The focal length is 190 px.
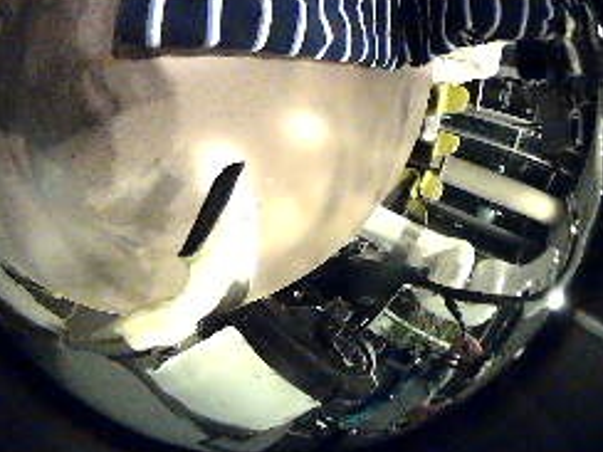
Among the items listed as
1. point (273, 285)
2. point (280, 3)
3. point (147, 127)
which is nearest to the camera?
point (280, 3)

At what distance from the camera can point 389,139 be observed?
27.0 cm

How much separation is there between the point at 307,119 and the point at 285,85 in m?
0.037

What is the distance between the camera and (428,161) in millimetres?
2824

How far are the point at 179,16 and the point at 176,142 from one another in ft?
0.217

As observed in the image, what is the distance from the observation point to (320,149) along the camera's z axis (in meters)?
0.164

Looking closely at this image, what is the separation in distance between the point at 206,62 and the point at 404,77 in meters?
0.304

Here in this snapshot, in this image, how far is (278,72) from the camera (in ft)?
0.295

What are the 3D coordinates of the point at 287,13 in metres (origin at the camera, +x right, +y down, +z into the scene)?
(-0.003, -0.097, 0.049)

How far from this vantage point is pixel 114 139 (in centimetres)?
6.0

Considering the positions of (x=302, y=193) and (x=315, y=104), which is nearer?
(x=315, y=104)

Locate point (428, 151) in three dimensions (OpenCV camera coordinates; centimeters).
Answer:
(218.6, -96.2, 274.4)

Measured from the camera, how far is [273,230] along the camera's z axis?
0.625 feet

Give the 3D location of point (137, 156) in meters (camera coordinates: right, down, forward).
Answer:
(-0.086, -0.025, 0.073)

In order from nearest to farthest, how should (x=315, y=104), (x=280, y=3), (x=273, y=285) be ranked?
(x=280, y=3) < (x=315, y=104) < (x=273, y=285)

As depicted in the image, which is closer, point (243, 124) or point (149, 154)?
point (149, 154)

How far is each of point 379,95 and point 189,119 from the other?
0.221 meters

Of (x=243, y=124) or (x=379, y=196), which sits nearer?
(x=243, y=124)

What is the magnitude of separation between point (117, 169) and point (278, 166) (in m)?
0.110

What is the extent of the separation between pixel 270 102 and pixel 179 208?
9.4cm

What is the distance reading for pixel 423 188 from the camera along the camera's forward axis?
3.153 m

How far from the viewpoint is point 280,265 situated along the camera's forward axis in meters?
0.247

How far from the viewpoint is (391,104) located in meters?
0.222
